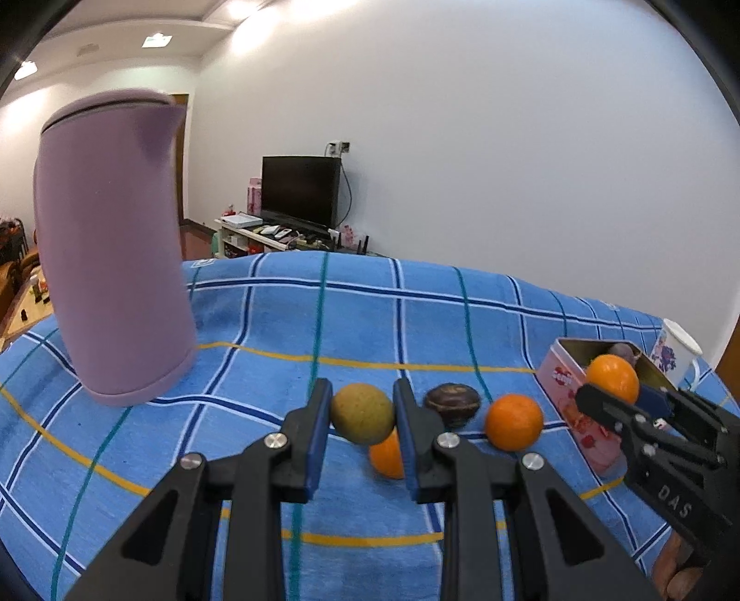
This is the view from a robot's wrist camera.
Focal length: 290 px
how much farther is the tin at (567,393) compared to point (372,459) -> About 6.0 cm further away.
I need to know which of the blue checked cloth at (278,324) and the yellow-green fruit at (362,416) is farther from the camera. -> The blue checked cloth is further.
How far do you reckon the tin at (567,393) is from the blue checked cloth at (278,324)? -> I get 29.0 cm.
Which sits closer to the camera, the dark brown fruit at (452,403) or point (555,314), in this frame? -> Looks like the dark brown fruit at (452,403).
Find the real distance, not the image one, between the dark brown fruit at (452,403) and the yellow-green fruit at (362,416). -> approx 10.7 cm
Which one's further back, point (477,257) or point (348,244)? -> I think point (348,244).
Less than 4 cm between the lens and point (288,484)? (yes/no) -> no
